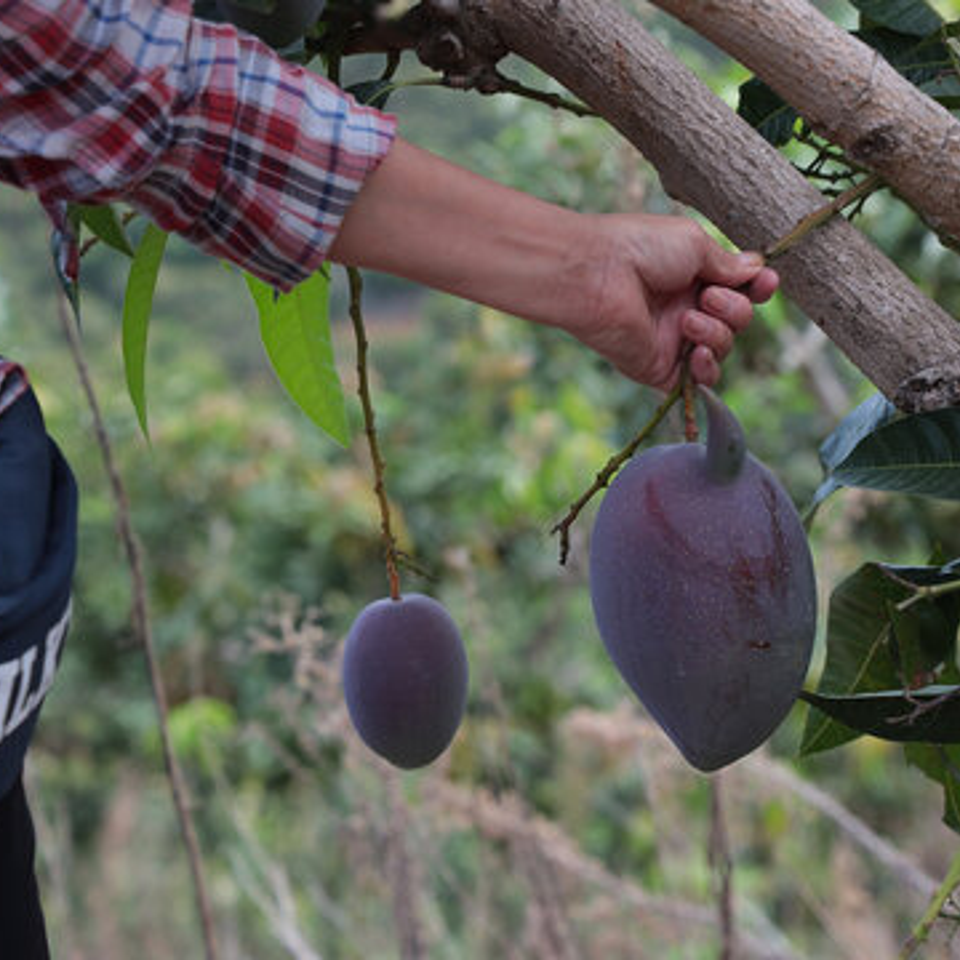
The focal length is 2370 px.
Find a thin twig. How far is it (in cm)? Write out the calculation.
Pixel: (372, 425)
Edge pixels: (350, 268), (396, 598)
Apparent span = √((396 − 350)² + (598 − 268)²) = 333 px
Physical span ≈ 18.3 cm
Distance = focal length × physical span / apparent span = 2370 × 18.3 / 333 = 130.2 cm
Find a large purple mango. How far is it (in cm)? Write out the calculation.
Pixel: (705, 590)
Edge pixels: (702, 393), (726, 764)
Apparent span = √((726 − 702)² + (764 − 393)²) = 372 px
Physical span ≈ 17.0 cm
Distance = focal length × physical span / apparent span = 2370 × 17.0 / 372 = 108.3 cm
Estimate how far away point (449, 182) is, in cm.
111.5
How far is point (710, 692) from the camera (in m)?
1.08
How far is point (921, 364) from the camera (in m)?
1.20
